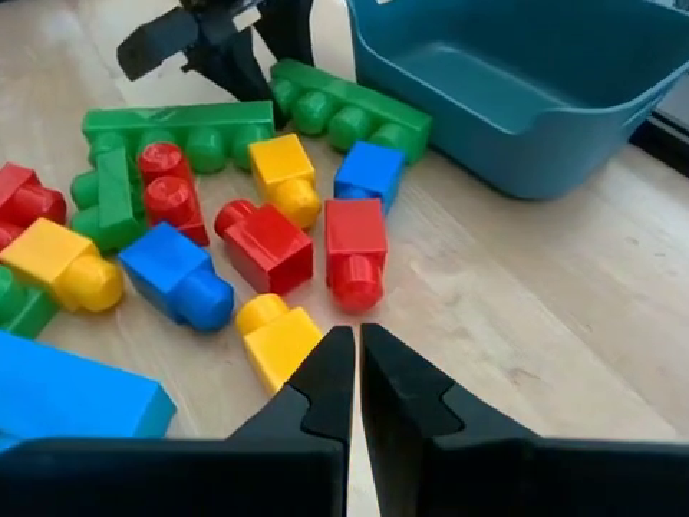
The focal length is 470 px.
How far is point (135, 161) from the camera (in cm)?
30.5
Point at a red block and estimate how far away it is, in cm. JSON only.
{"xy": [270, 249], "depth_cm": 23.9}
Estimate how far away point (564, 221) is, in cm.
28.9
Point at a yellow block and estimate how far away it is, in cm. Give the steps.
Position in the image: (50, 256)
Opposite edges: (21, 233), (117, 302)
Apparent span = √((117 - 21)² + (302 - 233)²) = 118 px
Physical span ≈ 6.3 cm
Depth = focal length × physical span / apparent span = 470 × 6.3 / 118 = 25.1 cm
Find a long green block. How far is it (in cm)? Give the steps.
Position in the image: (338, 108)
Opposite edges: (271, 88), (426, 146)
Apparent span = √((426 - 271)² + (146 - 88)²) = 165 px
Physical span ≈ 11.6 cm
Depth = focal length × physical span / apparent span = 470 × 11.6 / 165 = 33.0 cm
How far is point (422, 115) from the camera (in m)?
0.305
